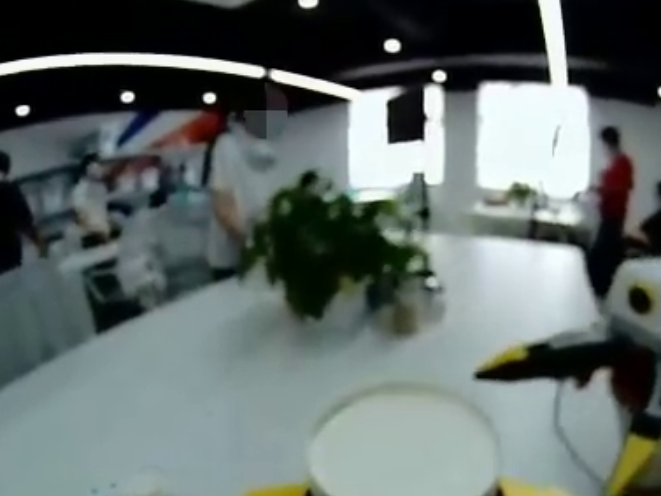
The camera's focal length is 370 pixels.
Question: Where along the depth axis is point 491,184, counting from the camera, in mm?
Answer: 4910 millimeters or so.

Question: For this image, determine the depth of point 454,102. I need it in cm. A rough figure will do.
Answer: Point 454,102 sits about 507 centimeters away.

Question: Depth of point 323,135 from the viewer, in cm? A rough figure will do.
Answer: Roughly 614 centimeters.

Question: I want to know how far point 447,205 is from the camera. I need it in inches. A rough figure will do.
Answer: Maybe 210 inches.

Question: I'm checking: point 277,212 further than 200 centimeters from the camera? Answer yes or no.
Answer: No.

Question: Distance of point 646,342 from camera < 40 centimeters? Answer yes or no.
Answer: Yes.

